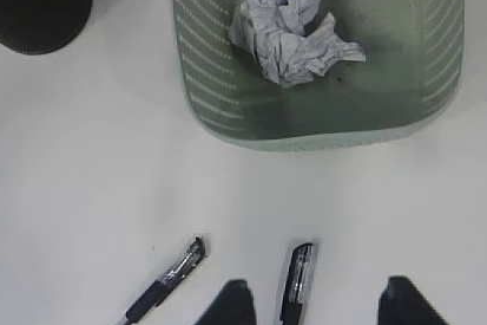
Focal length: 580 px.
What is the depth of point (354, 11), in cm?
39.1
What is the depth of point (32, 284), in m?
0.397
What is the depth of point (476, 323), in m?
0.363
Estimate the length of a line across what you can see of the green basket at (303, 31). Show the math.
Actual size ≈ 15.5 cm
Opposite edges: (176, 31), (464, 31)
Size in the image = 464 - 176 = 288 px
